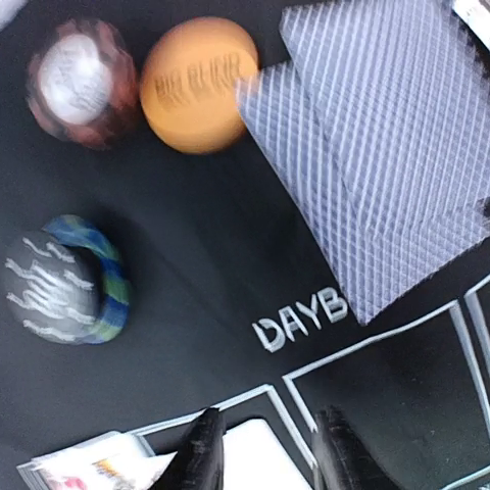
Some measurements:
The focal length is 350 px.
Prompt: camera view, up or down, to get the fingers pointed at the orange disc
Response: Go up to aim at the orange disc.

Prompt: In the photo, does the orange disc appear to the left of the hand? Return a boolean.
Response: true

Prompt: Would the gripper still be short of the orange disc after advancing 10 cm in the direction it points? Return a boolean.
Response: false

